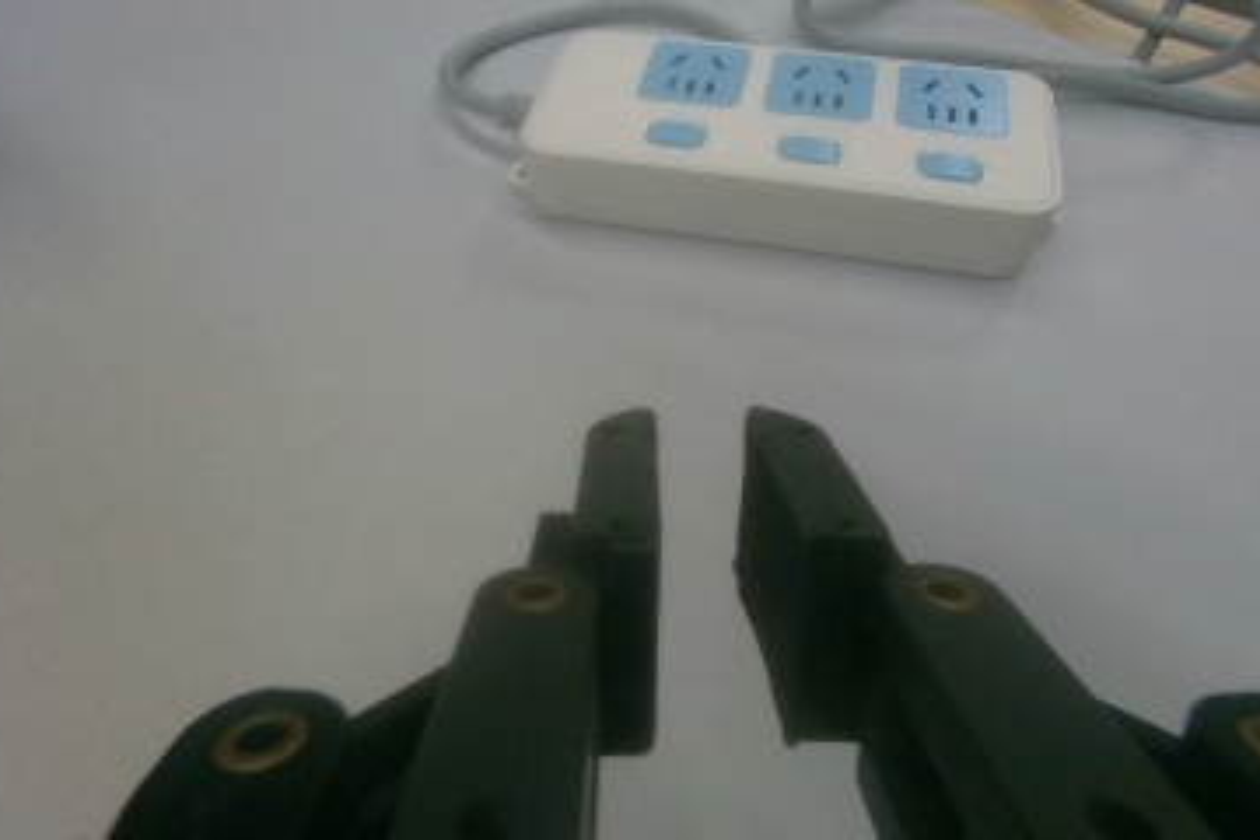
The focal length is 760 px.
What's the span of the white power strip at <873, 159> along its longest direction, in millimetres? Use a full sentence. The overall length of the white power strip at <873, 159> works out to 163mm.
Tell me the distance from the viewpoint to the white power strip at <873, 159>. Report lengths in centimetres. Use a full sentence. Along the camera's viewing axis, the white power strip at <873, 159> is 23.0cm out.
